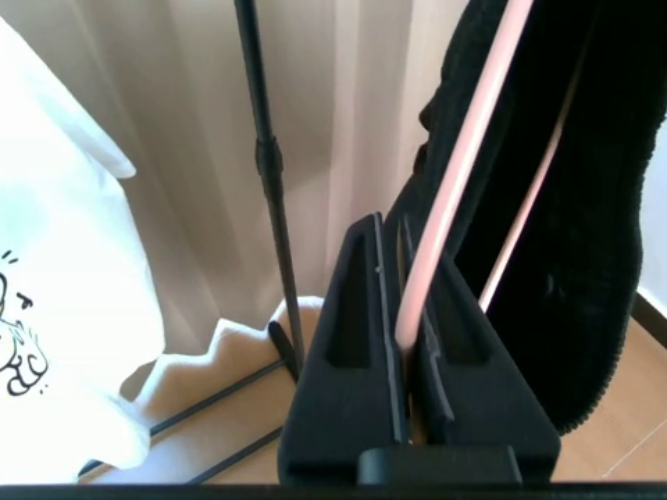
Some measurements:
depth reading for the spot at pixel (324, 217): 116.5 cm
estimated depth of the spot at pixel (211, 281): 117.4 cm
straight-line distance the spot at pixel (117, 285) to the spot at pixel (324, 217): 54.6 cm
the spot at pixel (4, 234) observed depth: 54.0 cm
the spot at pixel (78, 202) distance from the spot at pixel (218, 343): 85.7 cm
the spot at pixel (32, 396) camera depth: 56.1 cm
